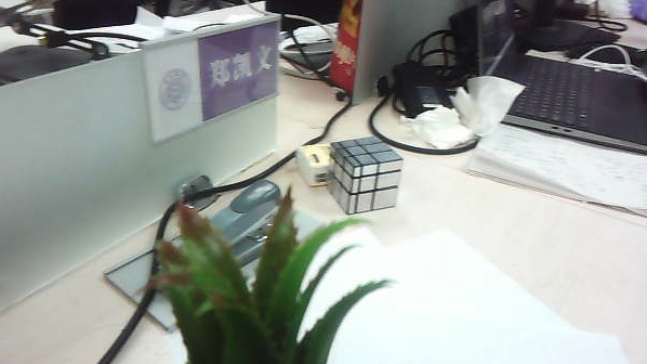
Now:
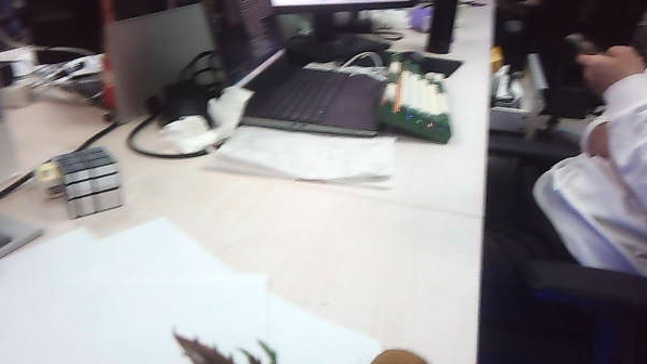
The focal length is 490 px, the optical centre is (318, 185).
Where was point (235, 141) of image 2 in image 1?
[490, 140]
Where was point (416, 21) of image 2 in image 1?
[640, 10]
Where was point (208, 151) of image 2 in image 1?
[464, 149]
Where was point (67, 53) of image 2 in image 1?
[299, 21]
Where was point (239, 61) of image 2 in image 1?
[490, 46]
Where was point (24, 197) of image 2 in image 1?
[288, 180]
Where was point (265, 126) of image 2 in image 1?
[517, 125]
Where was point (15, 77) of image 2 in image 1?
hidden
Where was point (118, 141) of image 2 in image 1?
[361, 125]
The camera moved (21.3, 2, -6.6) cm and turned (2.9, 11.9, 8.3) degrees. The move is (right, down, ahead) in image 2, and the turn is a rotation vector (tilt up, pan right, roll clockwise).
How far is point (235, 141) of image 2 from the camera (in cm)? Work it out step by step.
Same point in image 1: (490, 140)
Lens distortion: small
Without the rotation = (490, 140) rotated by (-2.9, -11.9, -8.3) degrees = (376, 151)
Disparity in x = 376 − 235 = 141 px
Pixels from centre = 376 − 318 = 58 px
Depth = (focal length × move right − pixels from centre × move ahead) / disparity = (490 × 21.3 − 58 × (-6.6)) / 141 = (10437 − (-382.8)) / 141 = 10819.8 / 141 = 76.7 cm
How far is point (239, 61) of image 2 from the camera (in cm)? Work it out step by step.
Same point in image 1: (490, 46)
Lens distortion: small
Without the rotation = (490, 46) rotated by (-2.9, -11.9, -8.3) degrees = (362, 63)
Disparity in x = 362 − 239 = 123 px
Pixels from centre = 362 − 318 = 44 px
Depth = (focal length × move right − pixels from centre × move ahead) / disparity = (490 × 21.3 − 44 × (-6.6)) / 123 = (10437 − (-290.4)) / 123 = 10727.4 / 123 = 87.2 cm
